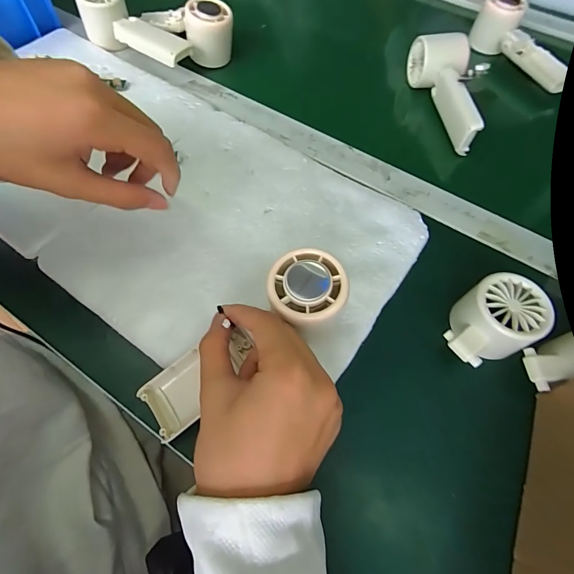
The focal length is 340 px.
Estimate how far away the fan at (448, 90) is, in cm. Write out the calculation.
Edges: (438, 33), (462, 156)
True span ≈ 14.5 cm
Span in pixels = √((462 - 438)² + (156 - 33)²) = 125 px
Depth = focal length · true span / span in pixels = 340 · 14.5 / 125 = 39.4 cm
